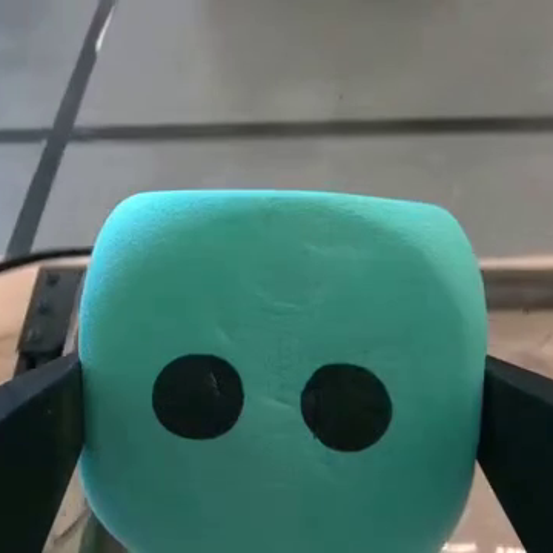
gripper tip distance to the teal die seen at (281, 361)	0.8 in
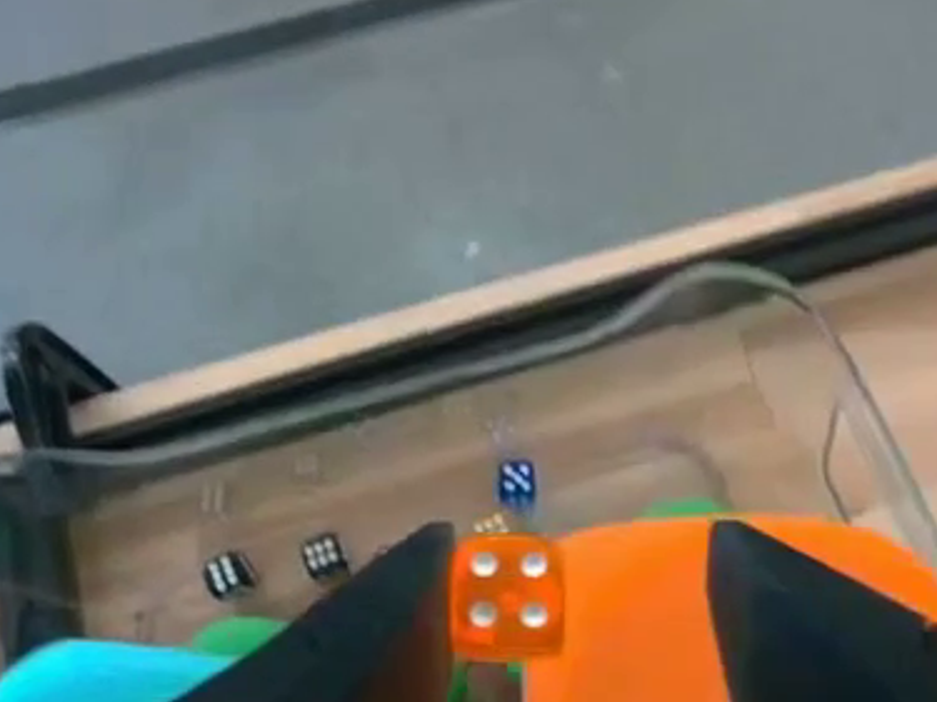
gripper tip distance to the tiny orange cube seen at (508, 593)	0.6 in
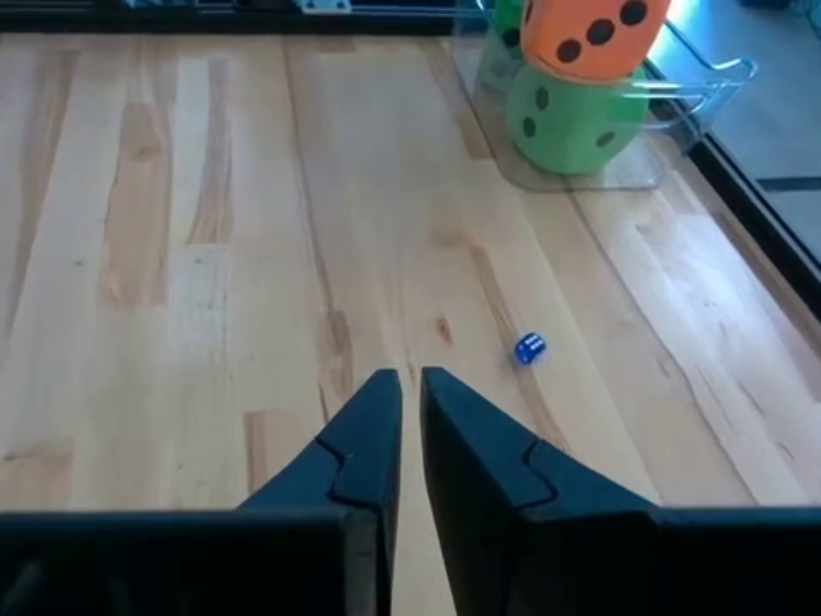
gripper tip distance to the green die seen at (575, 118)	14.9 in
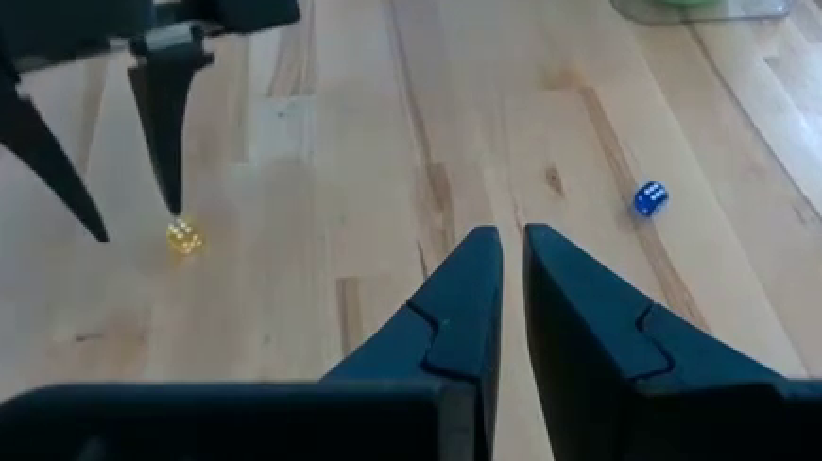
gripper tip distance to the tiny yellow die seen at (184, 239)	10.1 in
